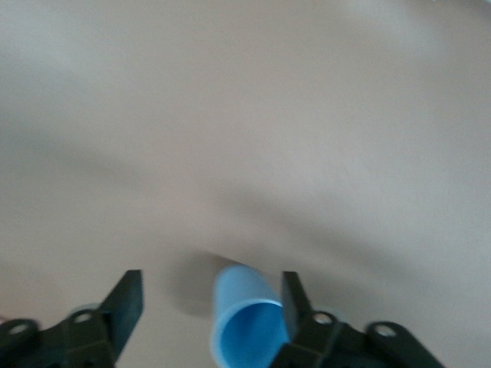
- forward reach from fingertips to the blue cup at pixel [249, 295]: 0.12 m
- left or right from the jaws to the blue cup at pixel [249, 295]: right
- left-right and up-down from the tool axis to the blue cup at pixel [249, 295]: right: 0.03 m / down: 0.06 m
